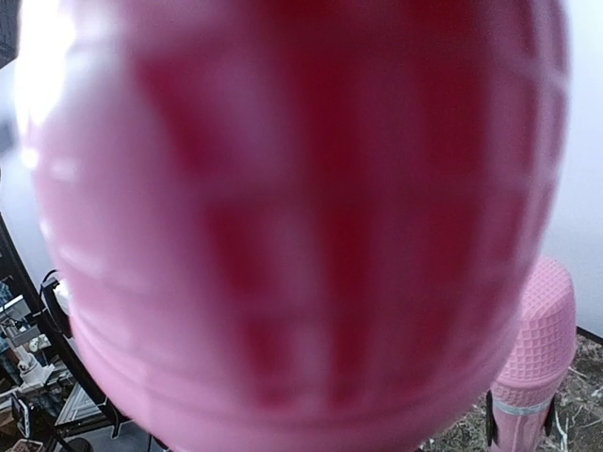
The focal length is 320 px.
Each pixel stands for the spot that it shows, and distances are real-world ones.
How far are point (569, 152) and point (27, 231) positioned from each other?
41.94 inches

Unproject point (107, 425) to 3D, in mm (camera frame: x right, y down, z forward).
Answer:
(-501, 537, 660)

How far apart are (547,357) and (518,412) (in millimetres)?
43

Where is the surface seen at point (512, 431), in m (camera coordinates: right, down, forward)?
(0.114, 0.107, 0.117)

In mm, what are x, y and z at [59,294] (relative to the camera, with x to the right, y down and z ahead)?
(-348, 101, 388)

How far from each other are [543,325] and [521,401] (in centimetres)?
4.5

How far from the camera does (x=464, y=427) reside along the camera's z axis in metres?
0.387

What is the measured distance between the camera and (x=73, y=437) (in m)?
0.623

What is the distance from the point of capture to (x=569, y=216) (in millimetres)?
414

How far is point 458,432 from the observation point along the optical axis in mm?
386

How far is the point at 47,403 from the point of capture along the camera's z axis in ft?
2.962

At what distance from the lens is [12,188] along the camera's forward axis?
533 millimetres

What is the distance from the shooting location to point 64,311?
40.4cm

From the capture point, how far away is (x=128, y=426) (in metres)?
0.647

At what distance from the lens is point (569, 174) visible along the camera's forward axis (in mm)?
390

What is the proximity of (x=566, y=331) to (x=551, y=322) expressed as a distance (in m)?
0.011

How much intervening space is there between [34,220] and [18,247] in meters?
0.083
